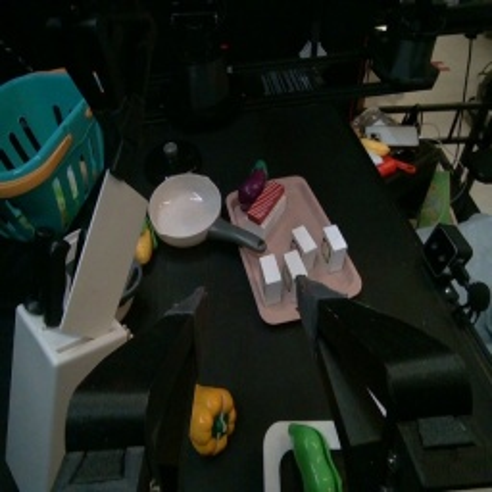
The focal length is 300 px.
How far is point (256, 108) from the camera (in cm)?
72.5
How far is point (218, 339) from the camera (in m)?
0.39
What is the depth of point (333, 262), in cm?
43.0
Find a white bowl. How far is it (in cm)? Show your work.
Location: (189, 210)
Opposite edges: (184, 173), (184, 246)
Apparent size = 246 - 173 = 73 px
Physical size ≈ 12.3 cm
Distance = focal length * physical size / apparent size = 300 * 12.3 / 73 = 50.5 cm
